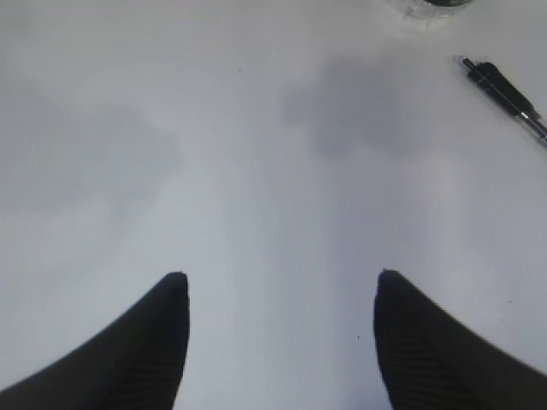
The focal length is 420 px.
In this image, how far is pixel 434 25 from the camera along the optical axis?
0.286m

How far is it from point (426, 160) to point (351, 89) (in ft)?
0.230

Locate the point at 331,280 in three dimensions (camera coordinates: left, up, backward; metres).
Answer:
(-0.039, -0.061, -0.287)

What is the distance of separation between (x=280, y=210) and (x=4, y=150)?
0.184m

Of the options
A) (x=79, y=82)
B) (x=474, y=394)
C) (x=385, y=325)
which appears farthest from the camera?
(x=79, y=82)

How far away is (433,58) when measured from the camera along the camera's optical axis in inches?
11.29

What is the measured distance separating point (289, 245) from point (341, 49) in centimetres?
13.7

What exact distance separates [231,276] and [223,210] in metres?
0.045

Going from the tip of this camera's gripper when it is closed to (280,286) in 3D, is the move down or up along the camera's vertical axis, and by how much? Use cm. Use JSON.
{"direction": "down", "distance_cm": 3.3}

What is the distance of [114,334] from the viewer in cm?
8.5

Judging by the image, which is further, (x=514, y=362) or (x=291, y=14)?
(x=291, y=14)

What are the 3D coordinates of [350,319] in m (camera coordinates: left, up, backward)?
(-0.053, -0.087, -0.288)

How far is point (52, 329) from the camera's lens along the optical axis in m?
0.280

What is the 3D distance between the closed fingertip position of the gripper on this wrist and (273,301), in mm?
170

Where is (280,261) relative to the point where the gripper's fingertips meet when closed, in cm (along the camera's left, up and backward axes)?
(-0.3, -1.6, -16.4)

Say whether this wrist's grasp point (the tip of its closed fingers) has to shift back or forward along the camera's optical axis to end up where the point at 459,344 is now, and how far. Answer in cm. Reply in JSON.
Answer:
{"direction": "back", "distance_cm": 4.0}

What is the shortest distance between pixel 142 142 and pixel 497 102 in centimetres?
24.0

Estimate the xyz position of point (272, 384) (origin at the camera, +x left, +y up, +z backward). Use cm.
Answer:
(0.1, -13.1, -28.7)

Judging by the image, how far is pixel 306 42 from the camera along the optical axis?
0.283 metres

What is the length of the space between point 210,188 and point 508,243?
20.8cm

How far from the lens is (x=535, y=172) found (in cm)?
29.1

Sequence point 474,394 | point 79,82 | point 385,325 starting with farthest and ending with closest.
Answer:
point 79,82, point 385,325, point 474,394

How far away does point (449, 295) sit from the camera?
290mm

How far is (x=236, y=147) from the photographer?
0.282 meters

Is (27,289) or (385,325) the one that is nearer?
(385,325)

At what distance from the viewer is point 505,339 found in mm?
293
